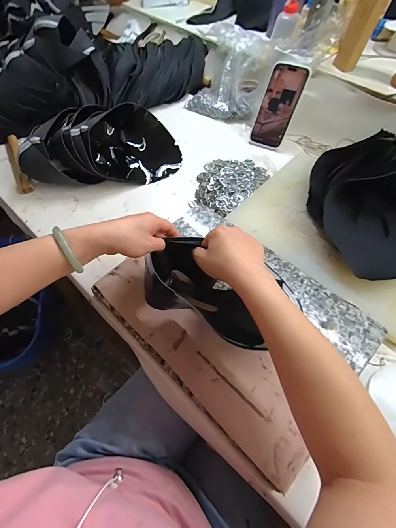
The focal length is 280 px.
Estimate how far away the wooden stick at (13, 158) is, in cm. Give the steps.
Opposite edges: (9, 135), (27, 194)
Physical size across the line of sight ≈ 15.1 cm
Size in the image = √((27 − 9)² + (194 − 135)²) = 62 px
Depth = focal length × physical size / size in the image = 280 × 15.1 / 62 = 68.2 cm
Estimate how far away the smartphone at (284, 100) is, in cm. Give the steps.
Opposite edges: (295, 64), (260, 146)
Physical size across the line of sight ≈ 20.5 cm
Size in the image = √((295 − 260)² + (146 − 64)²) = 89 px
Depth = focal length × physical size / size in the image = 280 × 20.5 / 89 = 64.5 cm
